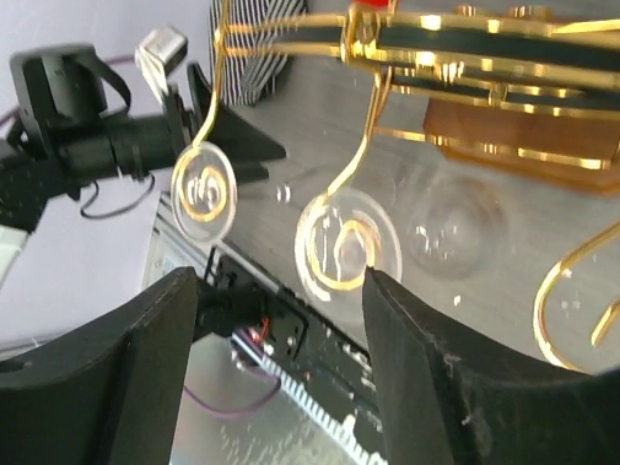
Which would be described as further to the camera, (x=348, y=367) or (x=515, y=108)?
(x=348, y=367)

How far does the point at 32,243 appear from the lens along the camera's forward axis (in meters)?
0.765

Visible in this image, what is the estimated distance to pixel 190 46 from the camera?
0.782 meters

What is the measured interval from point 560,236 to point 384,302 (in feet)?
1.236

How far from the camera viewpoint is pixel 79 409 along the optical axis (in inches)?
2.51

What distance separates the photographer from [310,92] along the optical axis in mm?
625

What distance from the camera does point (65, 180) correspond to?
416 mm

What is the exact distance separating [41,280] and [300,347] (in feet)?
1.560

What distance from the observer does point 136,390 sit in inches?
3.48

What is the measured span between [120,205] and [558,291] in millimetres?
695

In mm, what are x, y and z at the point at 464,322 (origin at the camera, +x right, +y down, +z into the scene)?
(157, 91, 500)

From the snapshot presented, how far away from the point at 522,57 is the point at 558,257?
0.976ft

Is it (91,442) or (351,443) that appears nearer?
(91,442)

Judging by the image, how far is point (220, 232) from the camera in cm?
32.7

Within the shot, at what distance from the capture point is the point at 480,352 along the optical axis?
8.3 cm

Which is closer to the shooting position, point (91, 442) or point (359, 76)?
point (91, 442)

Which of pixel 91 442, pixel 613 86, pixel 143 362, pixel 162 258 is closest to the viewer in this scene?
pixel 91 442

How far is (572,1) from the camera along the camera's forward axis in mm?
414

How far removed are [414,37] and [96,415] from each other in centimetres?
18.7

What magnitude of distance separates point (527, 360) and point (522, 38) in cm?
15.0

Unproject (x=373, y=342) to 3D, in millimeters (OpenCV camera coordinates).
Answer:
(17, 29, 130)

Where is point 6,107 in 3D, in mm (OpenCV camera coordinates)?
(-424, -175, 644)

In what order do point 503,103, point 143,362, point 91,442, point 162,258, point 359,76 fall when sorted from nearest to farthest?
point 91,442 → point 143,362 → point 503,103 → point 359,76 → point 162,258
